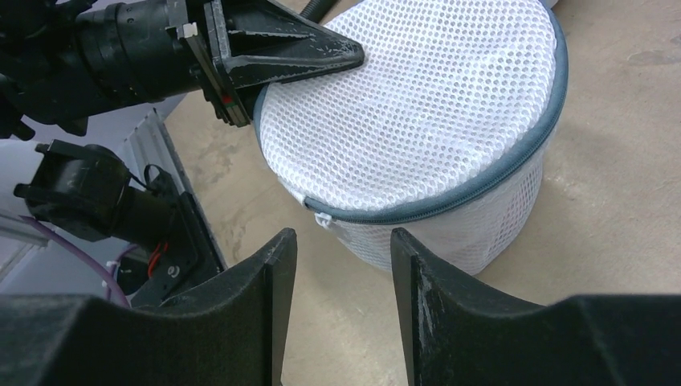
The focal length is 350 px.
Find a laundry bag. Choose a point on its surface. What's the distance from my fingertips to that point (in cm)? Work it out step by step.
Where the fingertips would meet: at (343, 234), depth ≈ 15.0 cm
Laundry bag: at (403, 140), depth ≈ 16.7 cm
Forward = object depth - fingertip depth = 16.7 - 15.0 = 1.7 cm
Right of the fingertips ≈ 2.9 cm
Down from the fingertips ≈ -4.3 cm
Distance = √(forward² + right² + down²) = √(1.7² + 2.9² + (-4.3)²) = 5.5 cm
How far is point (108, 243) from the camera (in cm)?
51.9
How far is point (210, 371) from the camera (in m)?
0.06
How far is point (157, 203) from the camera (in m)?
0.42
